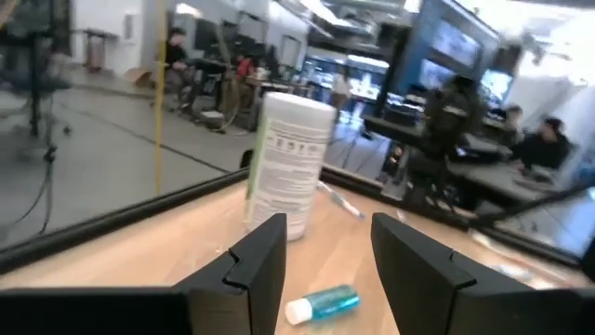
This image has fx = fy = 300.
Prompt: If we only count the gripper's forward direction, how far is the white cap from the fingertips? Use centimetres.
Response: 14.8

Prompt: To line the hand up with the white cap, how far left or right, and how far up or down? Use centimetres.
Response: left: 1.2; down: 18.4

